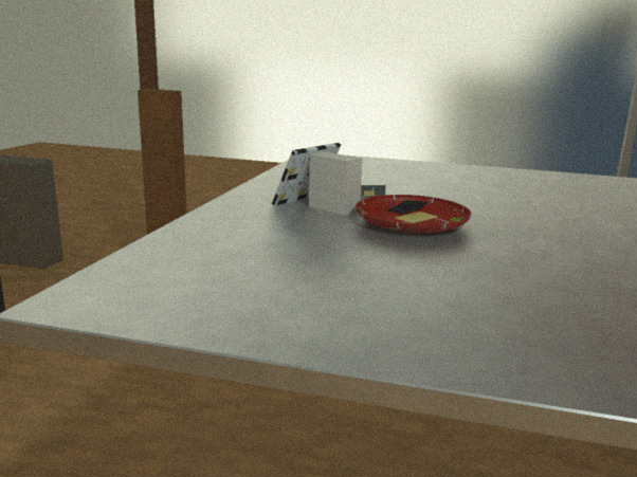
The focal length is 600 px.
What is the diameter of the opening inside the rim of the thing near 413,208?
7.7 inches
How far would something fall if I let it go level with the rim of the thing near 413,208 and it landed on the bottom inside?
0.8 inches
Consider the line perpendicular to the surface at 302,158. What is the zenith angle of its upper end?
65 deg
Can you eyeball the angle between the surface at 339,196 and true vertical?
0 deg
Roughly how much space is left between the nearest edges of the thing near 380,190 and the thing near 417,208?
3.5 inches
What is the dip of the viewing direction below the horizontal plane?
18 deg
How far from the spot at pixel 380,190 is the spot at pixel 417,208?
5.0 inches
